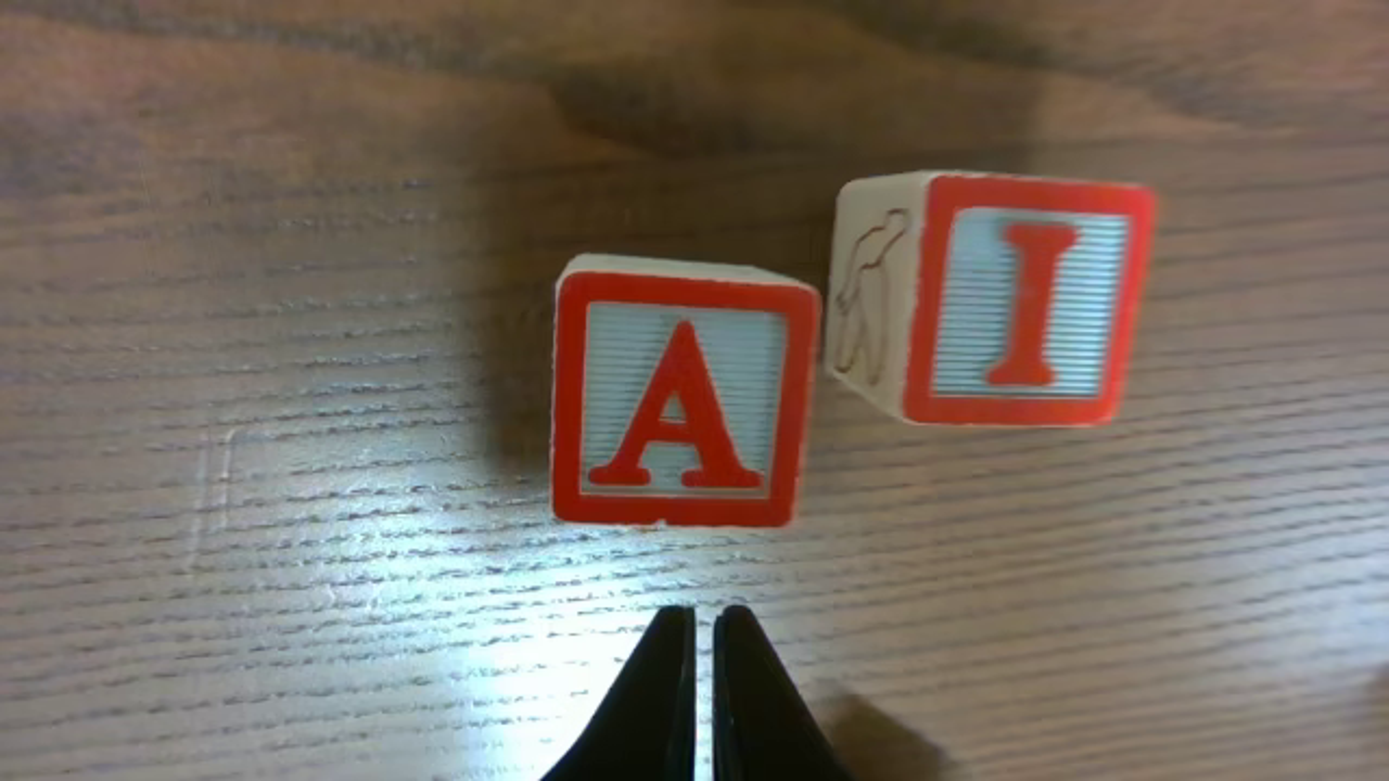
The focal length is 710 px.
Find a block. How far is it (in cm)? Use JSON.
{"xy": [682, 335], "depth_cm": 8.1}
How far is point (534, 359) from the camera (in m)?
0.109
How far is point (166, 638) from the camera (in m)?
0.111
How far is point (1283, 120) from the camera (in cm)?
11.7
